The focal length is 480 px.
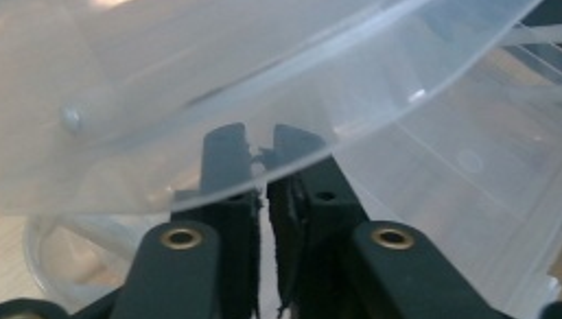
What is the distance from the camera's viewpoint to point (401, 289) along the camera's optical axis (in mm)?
67

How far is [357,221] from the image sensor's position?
85mm

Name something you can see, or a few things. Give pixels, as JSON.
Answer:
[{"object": "lid", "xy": [121, 186]}]

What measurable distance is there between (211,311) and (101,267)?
0.849 ft

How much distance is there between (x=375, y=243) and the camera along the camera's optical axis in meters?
0.078

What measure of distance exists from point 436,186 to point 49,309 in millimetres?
382

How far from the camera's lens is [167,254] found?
71mm

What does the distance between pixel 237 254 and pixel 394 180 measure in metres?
0.326

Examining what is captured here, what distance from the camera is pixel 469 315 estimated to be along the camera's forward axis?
0.062 meters

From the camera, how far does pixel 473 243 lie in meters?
0.385

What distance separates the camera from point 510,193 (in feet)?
1.406

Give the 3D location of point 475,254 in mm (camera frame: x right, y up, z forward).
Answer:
(147, -73, 379)

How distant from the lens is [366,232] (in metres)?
0.080

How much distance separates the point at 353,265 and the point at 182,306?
3.0 centimetres

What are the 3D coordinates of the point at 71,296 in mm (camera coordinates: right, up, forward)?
(-128, -84, 275)
